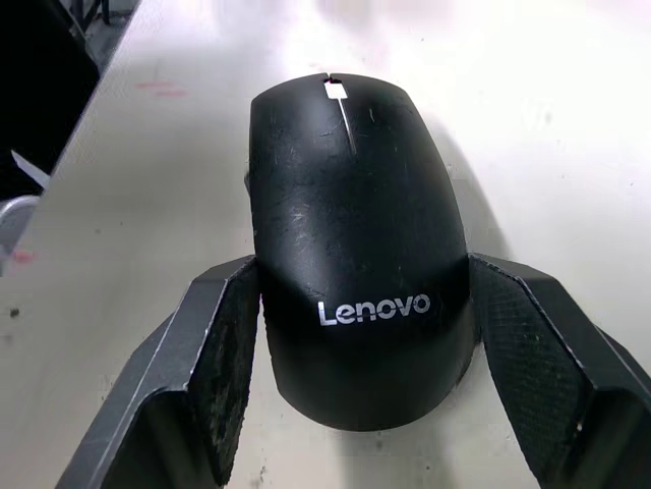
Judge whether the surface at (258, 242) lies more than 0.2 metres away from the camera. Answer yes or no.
no
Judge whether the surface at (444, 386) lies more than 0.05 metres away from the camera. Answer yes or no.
yes
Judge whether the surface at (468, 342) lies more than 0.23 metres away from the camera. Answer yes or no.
no
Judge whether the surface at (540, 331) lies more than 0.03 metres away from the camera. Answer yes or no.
yes
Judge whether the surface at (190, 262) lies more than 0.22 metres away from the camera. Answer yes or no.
no
